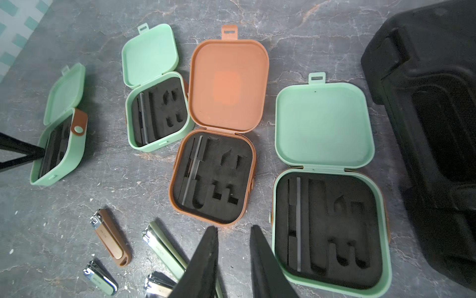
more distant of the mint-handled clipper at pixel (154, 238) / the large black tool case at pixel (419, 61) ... the mint-handled clipper
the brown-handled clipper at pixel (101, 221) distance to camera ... 24.0 centimeters
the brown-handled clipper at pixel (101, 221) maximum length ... 8.5 centimeters
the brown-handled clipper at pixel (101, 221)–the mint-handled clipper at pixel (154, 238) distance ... 8.9 centimeters
